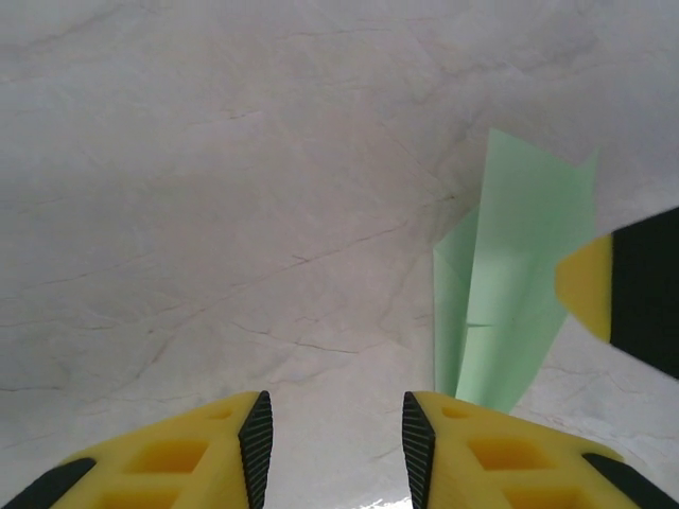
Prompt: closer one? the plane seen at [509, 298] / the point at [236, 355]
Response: The point at [236, 355].

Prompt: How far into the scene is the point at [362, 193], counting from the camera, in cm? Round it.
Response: 22 cm.

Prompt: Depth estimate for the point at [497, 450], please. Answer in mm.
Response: 70 mm.

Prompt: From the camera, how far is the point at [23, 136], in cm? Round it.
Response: 18 cm.

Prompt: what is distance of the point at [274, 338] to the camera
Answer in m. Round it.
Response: 0.19 m.

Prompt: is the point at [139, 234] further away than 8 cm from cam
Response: Yes.

